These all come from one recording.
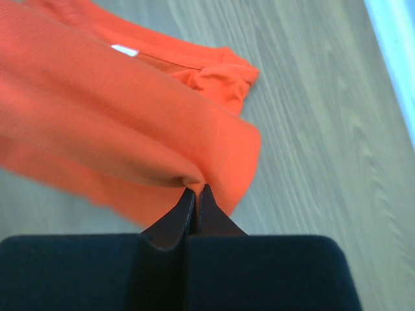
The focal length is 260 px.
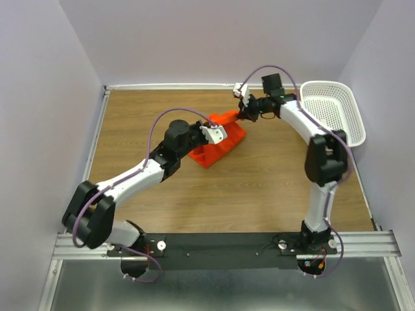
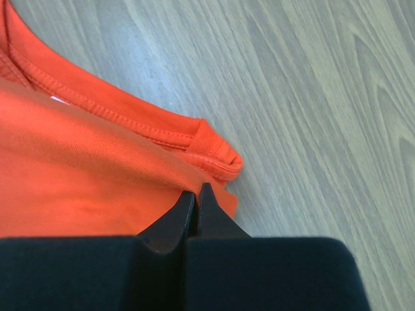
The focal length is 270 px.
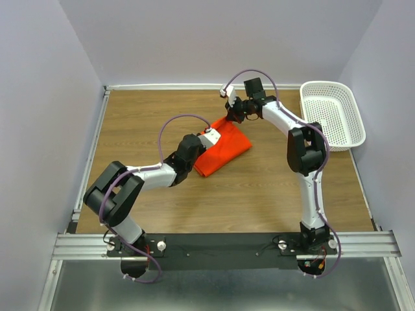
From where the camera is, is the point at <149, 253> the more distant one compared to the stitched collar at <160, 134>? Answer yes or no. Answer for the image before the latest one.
no
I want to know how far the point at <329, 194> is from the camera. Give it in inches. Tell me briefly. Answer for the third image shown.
8.4 inches, roughly.
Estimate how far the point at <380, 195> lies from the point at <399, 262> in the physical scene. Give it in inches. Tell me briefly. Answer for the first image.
About 3.0 inches, straight-line.
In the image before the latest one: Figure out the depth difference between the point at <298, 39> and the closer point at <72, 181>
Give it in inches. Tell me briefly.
About 1.1 inches further away.
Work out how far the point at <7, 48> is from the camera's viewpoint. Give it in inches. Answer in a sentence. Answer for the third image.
The camera is 7.8 inches from the point at <7, 48>.
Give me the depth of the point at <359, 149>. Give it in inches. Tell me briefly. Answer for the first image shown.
Approximately 11.4 inches.
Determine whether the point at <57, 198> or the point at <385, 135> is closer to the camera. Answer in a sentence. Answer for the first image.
I'd say the point at <57, 198>.
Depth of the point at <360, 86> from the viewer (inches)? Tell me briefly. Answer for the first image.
11.6 inches, roughly.
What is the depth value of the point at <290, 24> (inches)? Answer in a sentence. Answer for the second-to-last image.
The camera is 8.5 inches from the point at <290, 24>.
